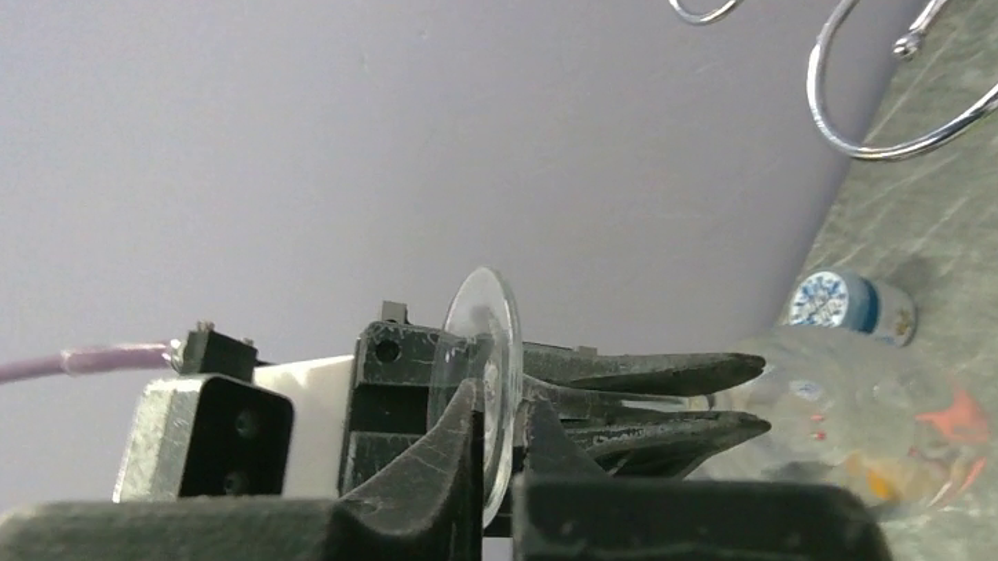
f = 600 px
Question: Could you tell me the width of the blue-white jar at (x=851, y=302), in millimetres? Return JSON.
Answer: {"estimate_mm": 44}

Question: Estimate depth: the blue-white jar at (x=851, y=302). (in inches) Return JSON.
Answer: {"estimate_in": 17.9}

